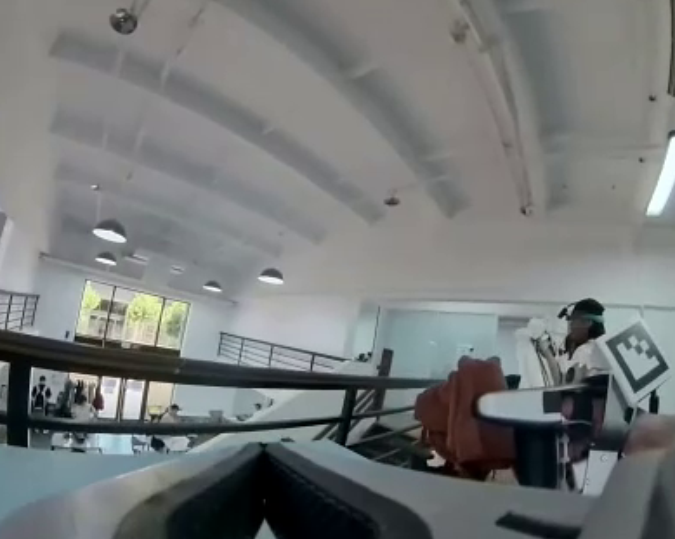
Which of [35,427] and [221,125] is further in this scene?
[221,125]

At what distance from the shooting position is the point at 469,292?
4323 mm

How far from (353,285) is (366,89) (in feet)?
11.569

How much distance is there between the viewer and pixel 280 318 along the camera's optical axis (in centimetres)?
638.8

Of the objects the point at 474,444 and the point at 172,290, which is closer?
the point at 474,444

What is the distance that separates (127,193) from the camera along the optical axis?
4.130 metres

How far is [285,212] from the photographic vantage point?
5436mm

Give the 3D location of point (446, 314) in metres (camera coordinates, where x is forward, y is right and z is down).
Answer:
(6.129, 2.550, 0.973)

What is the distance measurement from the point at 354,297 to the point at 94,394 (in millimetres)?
7000

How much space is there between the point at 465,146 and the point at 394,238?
2281 millimetres

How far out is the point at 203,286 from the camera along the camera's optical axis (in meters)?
6.762

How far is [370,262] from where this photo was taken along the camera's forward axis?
542.9 cm

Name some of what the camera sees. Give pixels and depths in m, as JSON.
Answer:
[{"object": "cloth", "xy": [462, 415], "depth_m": 0.225}]

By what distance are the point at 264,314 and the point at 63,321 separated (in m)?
5.283

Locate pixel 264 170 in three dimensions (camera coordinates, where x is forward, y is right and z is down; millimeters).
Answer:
(4252, -1145, -1694)

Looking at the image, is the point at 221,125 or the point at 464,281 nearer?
the point at 221,125

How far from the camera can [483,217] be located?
15.194 ft

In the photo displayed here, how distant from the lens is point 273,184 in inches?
180.66
